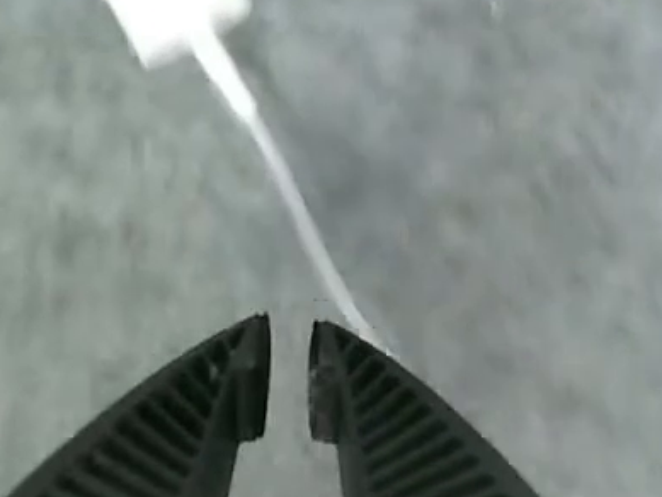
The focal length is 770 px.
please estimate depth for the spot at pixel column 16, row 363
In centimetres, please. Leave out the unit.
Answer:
16.0
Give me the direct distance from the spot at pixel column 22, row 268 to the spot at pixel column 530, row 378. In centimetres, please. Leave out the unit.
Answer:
11.8
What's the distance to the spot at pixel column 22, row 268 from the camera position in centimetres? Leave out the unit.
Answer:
15.9
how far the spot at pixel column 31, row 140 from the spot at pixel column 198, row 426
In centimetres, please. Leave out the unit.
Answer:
8.0
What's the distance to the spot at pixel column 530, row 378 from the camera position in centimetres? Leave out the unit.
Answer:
18.6
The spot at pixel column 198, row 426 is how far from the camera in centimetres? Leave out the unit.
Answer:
10.8
